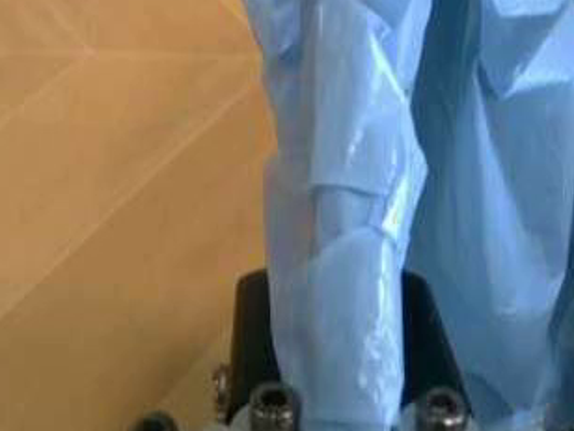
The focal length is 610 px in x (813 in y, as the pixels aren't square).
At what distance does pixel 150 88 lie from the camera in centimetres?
61.9

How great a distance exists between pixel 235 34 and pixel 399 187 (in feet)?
1.931

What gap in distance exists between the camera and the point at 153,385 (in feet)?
1.578

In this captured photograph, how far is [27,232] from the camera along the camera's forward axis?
53.8 cm

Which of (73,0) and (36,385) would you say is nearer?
(36,385)

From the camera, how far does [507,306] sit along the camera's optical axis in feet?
0.559

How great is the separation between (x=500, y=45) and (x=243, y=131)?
1.620ft

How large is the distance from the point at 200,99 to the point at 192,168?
0.067 m

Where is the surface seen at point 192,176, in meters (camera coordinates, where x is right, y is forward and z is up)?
(-0.091, 0.574, 0.027)

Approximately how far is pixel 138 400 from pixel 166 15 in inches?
13.21

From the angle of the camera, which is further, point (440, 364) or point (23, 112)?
point (23, 112)

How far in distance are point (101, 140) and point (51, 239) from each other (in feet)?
0.303

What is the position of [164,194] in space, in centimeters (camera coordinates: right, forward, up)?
(-11.5, 56.3, 1.4)

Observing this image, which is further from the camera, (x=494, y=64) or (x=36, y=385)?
(x=36, y=385)

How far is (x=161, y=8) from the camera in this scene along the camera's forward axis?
671 mm

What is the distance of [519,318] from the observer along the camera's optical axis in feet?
0.569

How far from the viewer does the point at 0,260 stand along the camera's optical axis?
52.5cm

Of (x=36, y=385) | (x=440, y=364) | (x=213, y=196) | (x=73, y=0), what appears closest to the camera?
(x=440, y=364)

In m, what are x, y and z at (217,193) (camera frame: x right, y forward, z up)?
(-0.067, 0.566, 0.015)

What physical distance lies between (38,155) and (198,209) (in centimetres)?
16.4

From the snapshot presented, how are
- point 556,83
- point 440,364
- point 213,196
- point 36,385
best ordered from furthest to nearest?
1. point 213,196
2. point 36,385
3. point 556,83
4. point 440,364

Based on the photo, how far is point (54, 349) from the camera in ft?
1.607

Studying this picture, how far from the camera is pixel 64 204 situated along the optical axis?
553 millimetres
